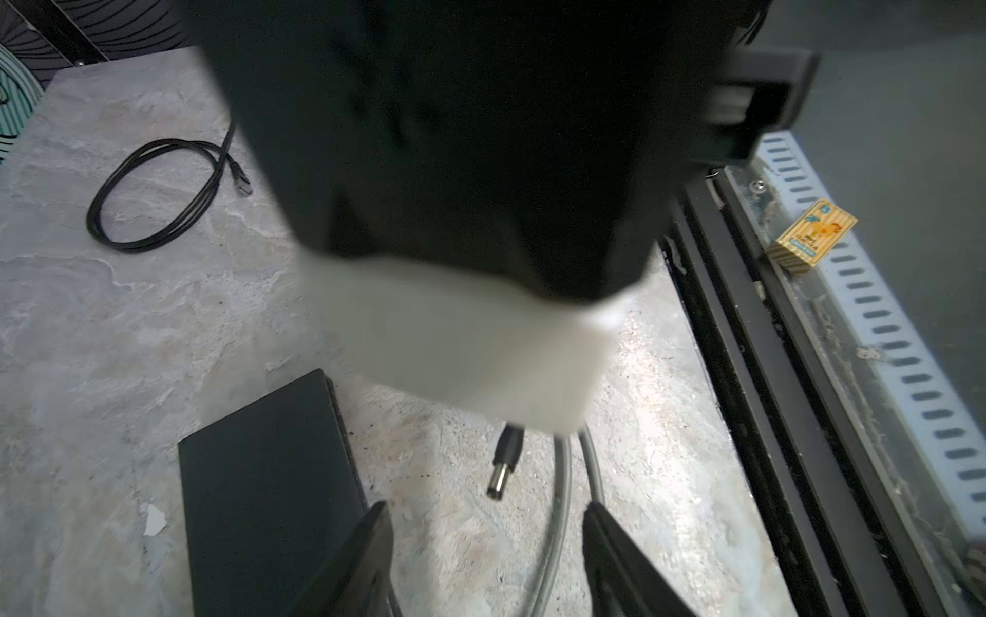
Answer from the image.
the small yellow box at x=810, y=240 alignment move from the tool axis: right by 24.1 cm, up by 2.2 cm
